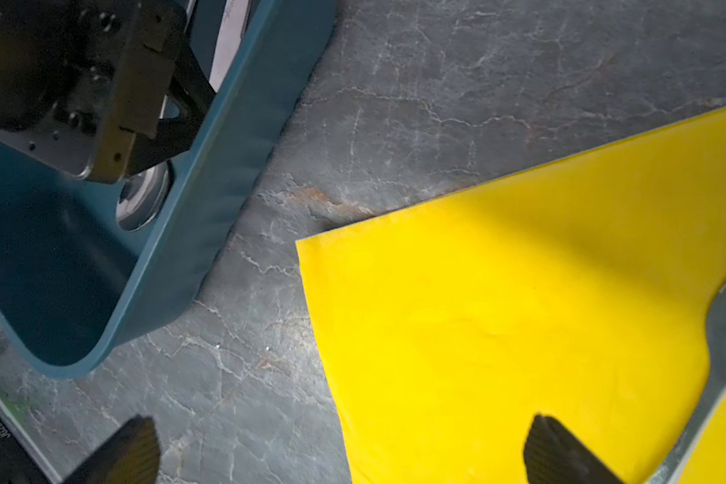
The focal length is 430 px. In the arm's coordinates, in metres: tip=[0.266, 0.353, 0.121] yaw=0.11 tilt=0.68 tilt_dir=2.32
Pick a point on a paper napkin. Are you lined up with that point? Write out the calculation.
Paper napkin: at (517, 322)
Spot straight below the gripper: (441, 330)
Gap right in the picture ≈ 0.031 m
Gap up in the picture ≈ 0.006 m
Picture right, in the arm's axes = (cos(yaw), sin(yaw)) = (cos(0.11), sin(0.11)) = (0.994, 0.110)
Picture up, in the arm's axes = (-sin(yaw), cos(yaw)) = (-0.110, 0.994)
Move = gap right * picture right + gap up * picture up = 0.031 * (0.994, 0.110) + 0.006 * (-0.110, 0.994) = (0.030, 0.009) m
New position = tip + move = (0.266, 0.353) + (0.030, 0.009) = (0.296, 0.362) m
Length of the move = sqrt(0.030^2 + 0.009^2) = 0.031 m
Lined up (within 0.02 m)? 0.031 >= 0.02, so no
